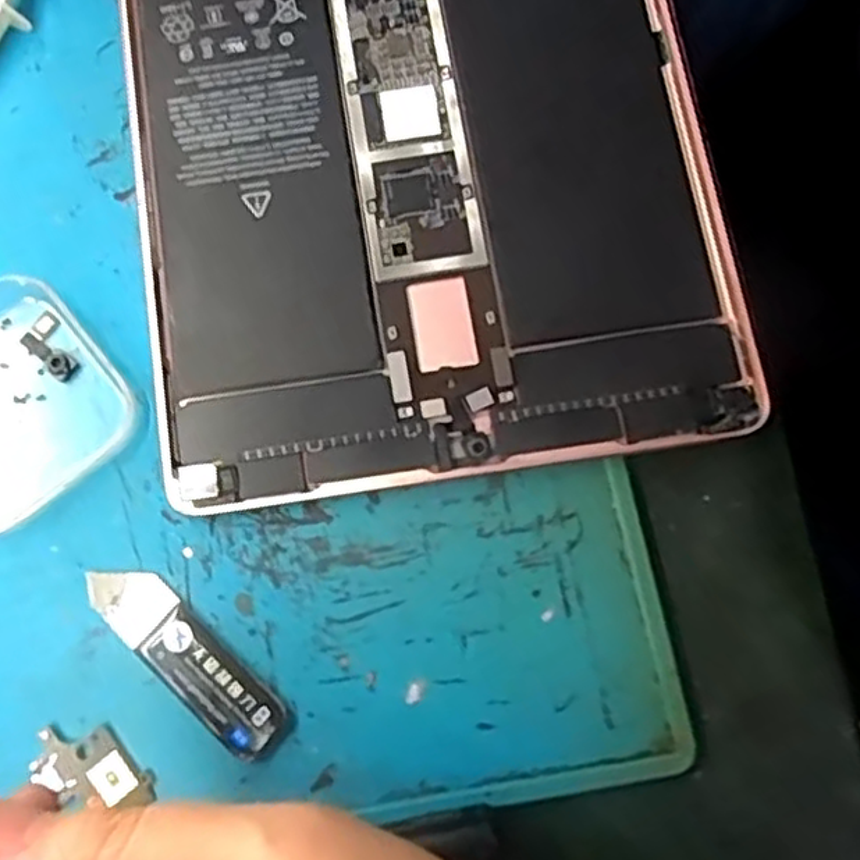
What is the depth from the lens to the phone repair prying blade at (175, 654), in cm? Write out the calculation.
Edge pixels: (90, 571), (268, 752)
Real span across the line of sight ≈ 7.1 cm
Apparent span = √((268 − 90)² + (752 − 571)²) = 254 px
Focal length ≈ 840 px
Distance = focal length × real span ÷ apparent span = 840 × 7.1 ÷ 254 = 23.5 cm
